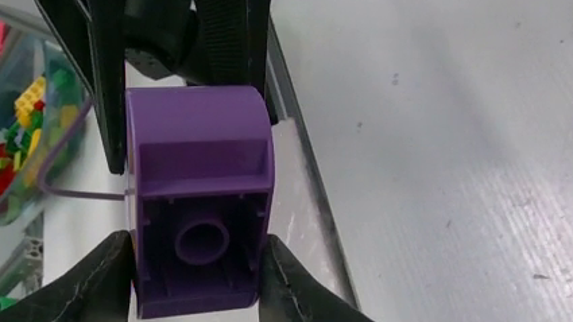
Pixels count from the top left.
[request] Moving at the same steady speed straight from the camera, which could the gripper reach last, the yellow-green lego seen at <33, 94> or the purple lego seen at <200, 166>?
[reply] the yellow-green lego
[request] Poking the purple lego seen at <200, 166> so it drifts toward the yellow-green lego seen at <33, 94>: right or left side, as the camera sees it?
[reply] right
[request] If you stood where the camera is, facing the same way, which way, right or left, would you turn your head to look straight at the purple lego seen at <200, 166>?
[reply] left
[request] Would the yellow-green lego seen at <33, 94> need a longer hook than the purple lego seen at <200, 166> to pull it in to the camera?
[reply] yes
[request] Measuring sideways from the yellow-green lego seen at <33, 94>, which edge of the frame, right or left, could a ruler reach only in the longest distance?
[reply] right
